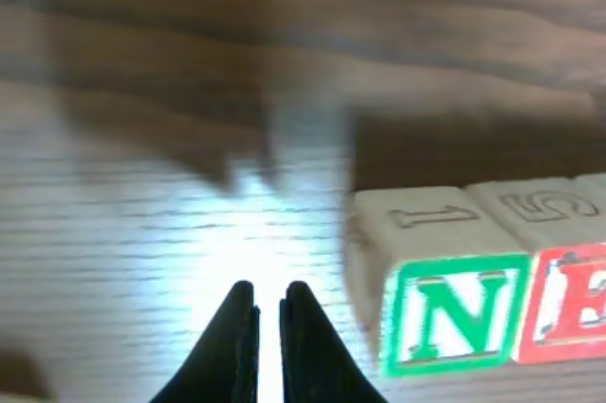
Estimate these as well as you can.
Input: Tell me how wide the cube @ 434,271 is. Measure in mm. Roughly is fine.
Output: 40 mm
Input: What's the depth to the cube @ 434,271? Measure in mm. Roughly is fine.
Output: 92 mm
